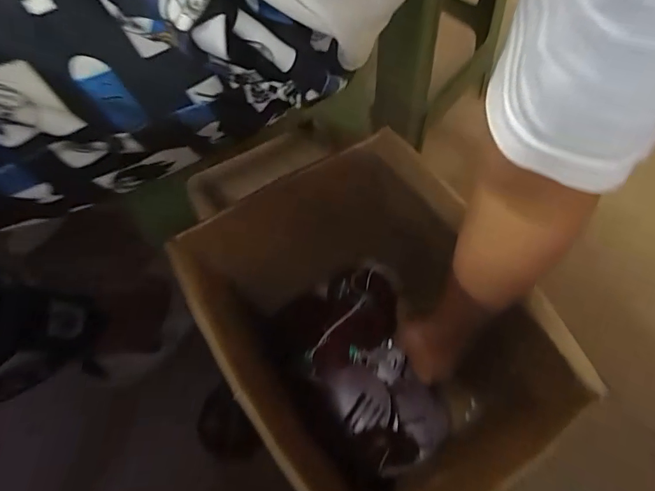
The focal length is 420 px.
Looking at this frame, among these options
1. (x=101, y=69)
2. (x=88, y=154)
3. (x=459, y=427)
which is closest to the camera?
(x=101, y=69)

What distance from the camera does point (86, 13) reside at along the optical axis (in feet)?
0.83

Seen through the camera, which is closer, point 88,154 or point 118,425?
point 88,154

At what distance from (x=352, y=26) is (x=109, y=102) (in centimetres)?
15.8

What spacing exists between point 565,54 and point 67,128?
0.855 ft

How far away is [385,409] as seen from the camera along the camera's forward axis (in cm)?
63.9

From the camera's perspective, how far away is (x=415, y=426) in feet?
2.17

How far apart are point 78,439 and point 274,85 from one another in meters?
0.69

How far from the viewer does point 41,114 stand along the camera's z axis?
0.26 m

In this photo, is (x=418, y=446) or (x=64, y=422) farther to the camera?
(x=64, y=422)

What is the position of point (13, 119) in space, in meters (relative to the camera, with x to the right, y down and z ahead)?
(-0.165, -0.066, 0.250)

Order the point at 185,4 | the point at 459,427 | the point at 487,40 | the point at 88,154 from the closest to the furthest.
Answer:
the point at 185,4
the point at 88,154
the point at 459,427
the point at 487,40

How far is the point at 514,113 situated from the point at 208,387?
79.8 centimetres

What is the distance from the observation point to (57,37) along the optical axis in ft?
0.83

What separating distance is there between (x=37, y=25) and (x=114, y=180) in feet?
0.33

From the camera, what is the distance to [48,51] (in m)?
0.25

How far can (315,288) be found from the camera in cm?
78.9

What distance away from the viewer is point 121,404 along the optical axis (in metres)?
0.76

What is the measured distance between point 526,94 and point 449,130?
42.74 inches

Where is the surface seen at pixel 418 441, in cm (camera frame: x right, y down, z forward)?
(14.8, 31.4, 64.6)

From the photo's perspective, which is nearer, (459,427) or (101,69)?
(101,69)

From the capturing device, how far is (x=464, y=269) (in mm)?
339

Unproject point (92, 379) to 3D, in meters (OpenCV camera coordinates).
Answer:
(-0.387, 0.226, 0.740)
